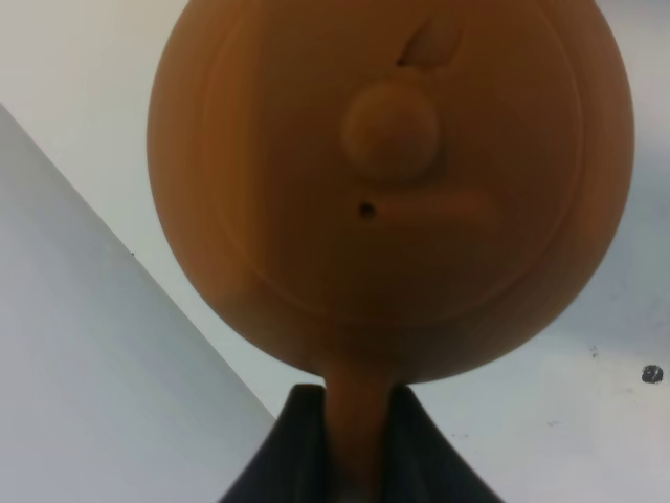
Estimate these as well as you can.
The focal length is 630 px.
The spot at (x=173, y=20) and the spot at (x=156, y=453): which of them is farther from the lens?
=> The spot at (x=156, y=453), it's more distant.
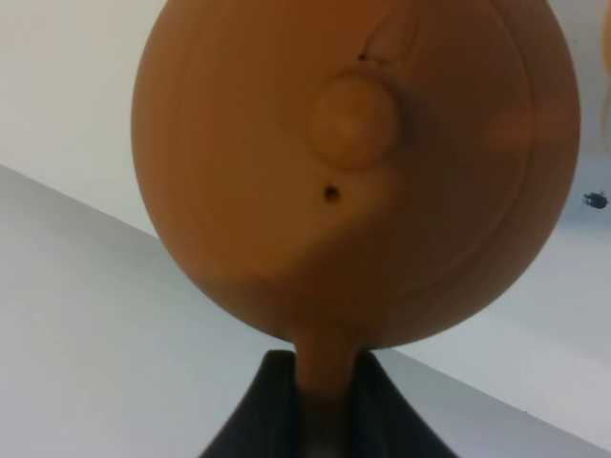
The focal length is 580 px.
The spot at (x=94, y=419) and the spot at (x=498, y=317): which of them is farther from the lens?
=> The spot at (x=94, y=419), it's more distant.
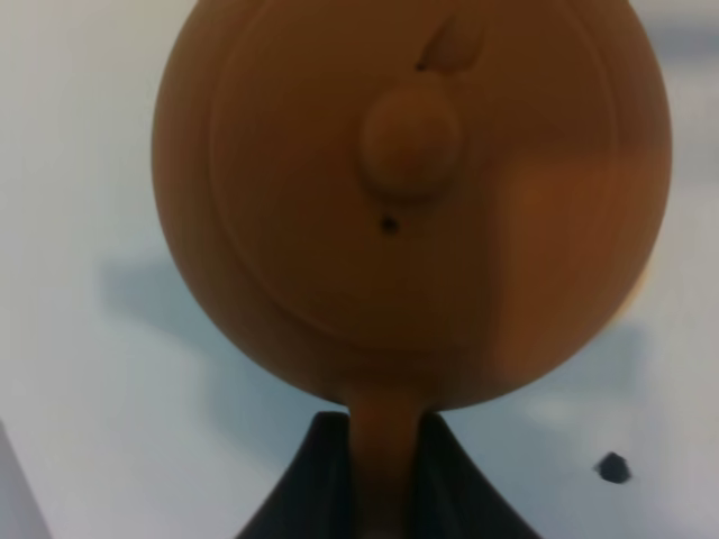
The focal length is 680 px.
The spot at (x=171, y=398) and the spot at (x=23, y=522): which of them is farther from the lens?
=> The spot at (x=23, y=522), it's more distant.
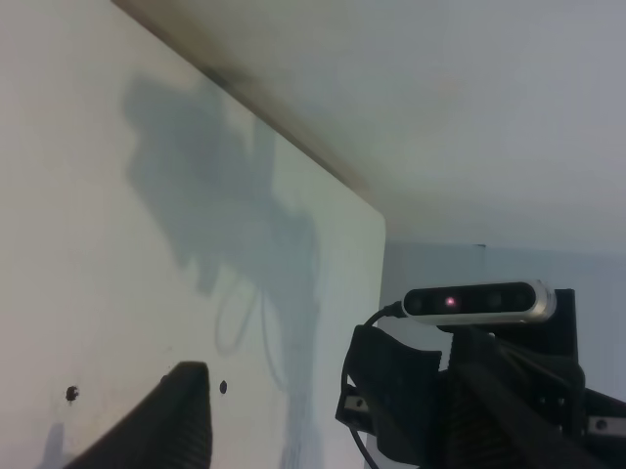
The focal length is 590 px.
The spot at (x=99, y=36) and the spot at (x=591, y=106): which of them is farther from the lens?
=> The spot at (x=591, y=106), it's more distant.
